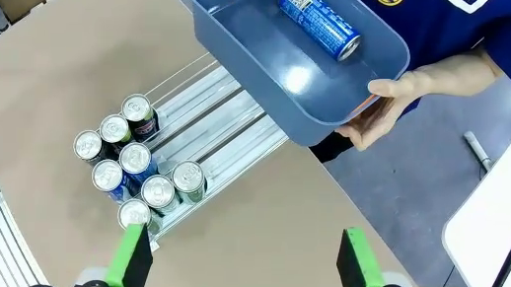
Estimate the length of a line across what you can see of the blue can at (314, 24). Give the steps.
Real size: about 5.1 cm
Endpoints: (306, 34), (330, 8)
Size in the image = sqrt((330 - 306)^2 + (34 - 8)^2) = 35 px
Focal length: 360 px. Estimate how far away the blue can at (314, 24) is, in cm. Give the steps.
Distance from the camera = focal length * real size / size in the image = 360 * 5.1 / 35 = 52.5 cm
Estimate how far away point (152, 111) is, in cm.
61.9
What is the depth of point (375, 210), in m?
1.637
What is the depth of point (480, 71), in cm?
49.4
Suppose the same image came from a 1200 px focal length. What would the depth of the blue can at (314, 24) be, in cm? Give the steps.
Distance from the camera = focal length * real size / size in the image = 1200 * 5.1 / 35 = 174.9 cm
